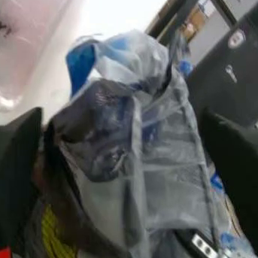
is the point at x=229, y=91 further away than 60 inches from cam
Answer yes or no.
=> no
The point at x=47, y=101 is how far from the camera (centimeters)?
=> approx. 61.9 centimeters
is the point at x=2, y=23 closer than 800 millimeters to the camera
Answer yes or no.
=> yes
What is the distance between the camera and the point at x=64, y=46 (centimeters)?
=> approx. 52.6 centimeters
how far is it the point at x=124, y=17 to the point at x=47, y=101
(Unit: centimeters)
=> approx. 25.2 centimeters
